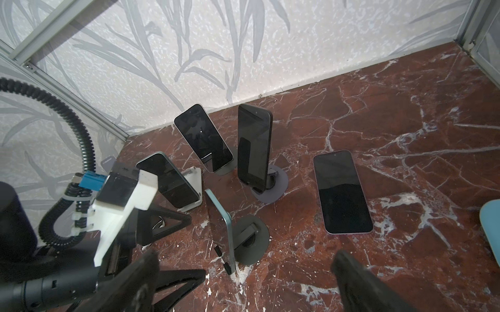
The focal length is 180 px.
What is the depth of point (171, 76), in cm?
59.2
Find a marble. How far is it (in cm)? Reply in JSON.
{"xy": [410, 112], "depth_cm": 34.4}
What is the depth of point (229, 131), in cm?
54.3
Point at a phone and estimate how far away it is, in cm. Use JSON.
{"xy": [344, 207], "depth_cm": 30.1}
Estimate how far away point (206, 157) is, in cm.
41.5
